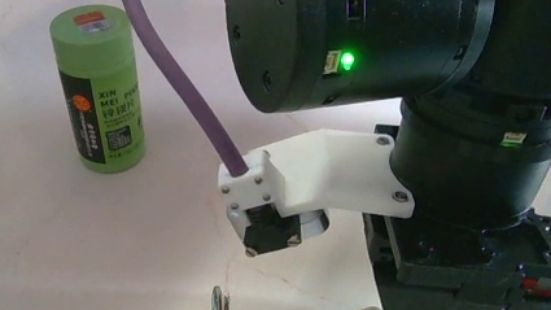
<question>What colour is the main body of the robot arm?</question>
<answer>Black</answer>
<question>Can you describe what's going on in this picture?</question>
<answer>A black robot arm with a small glowing green light fills the right side of the view, with a white bracket attached to it and a purple cable running into a white housing. A green bottle with a dark label stands on a pale surface at the upper left.</answer>
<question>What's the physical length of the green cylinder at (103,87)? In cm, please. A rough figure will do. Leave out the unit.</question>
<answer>12</answer>
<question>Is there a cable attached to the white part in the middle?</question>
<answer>Yes, a purple cable runs into it.</answer>
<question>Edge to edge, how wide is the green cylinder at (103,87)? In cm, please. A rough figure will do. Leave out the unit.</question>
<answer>5</answer>
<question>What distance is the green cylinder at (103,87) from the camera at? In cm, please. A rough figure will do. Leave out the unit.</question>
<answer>32</answer>
